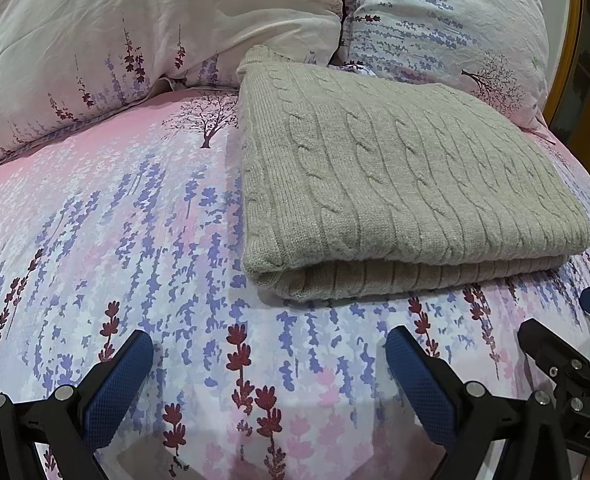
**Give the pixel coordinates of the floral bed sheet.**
(111, 252)

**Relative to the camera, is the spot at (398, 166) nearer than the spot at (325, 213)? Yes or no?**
no

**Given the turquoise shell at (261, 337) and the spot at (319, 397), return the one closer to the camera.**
not in frame

